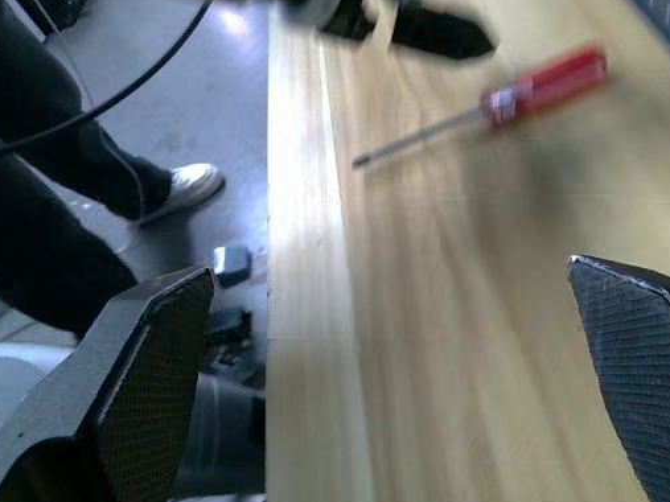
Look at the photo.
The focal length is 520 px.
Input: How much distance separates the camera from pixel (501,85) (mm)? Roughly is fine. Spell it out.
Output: three hundred sixty-three millimetres
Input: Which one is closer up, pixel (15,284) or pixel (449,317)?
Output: pixel (449,317)
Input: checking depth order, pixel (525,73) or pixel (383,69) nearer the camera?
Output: pixel (525,73)
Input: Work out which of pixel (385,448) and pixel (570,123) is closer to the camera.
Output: pixel (385,448)
